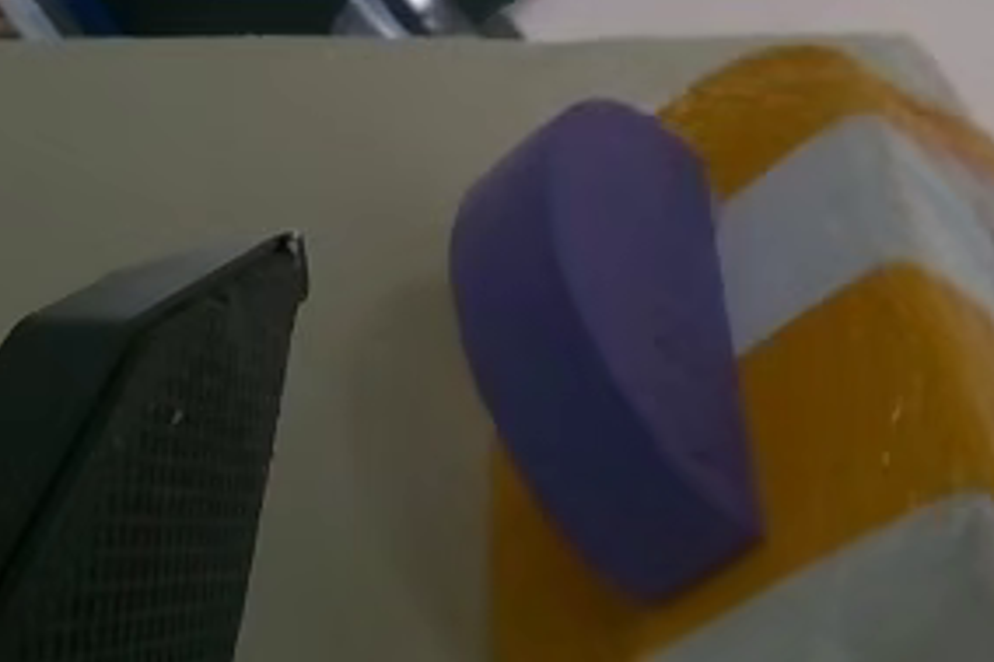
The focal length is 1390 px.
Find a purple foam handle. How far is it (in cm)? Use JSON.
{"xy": [589, 285], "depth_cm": 21.8}
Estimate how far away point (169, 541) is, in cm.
7.6
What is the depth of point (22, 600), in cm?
6.1
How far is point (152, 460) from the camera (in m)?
0.074
